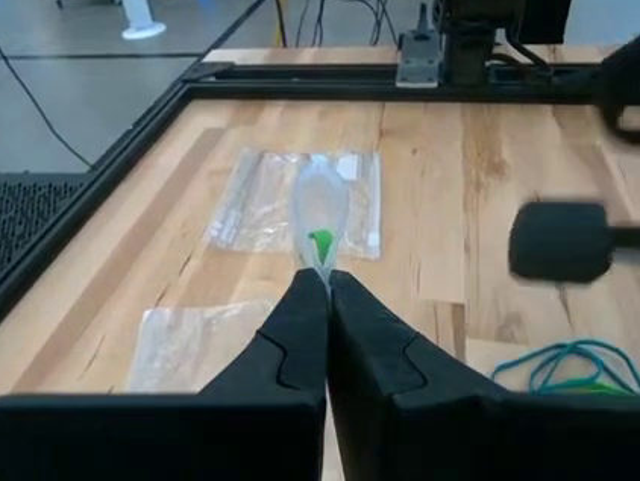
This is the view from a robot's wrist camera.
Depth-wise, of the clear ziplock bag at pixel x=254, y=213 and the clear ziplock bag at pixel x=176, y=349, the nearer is the clear ziplock bag at pixel x=176, y=349.
